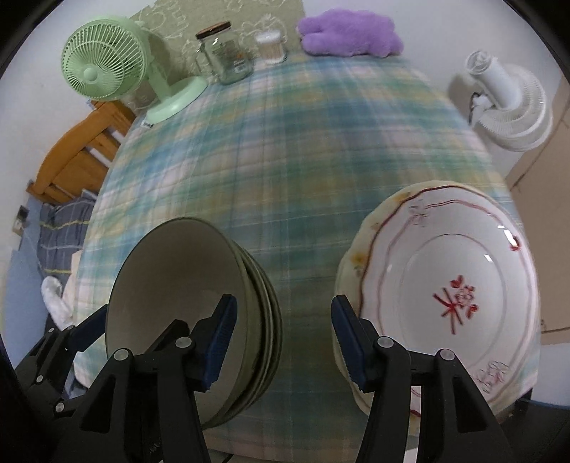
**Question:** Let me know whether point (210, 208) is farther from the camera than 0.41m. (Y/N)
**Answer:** N

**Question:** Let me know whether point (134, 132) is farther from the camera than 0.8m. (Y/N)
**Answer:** N

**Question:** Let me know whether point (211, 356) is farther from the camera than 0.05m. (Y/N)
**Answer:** Y

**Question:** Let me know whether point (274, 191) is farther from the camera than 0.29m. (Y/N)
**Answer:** N

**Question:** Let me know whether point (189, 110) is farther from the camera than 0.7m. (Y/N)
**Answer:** N

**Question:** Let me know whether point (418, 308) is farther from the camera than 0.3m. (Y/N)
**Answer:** N

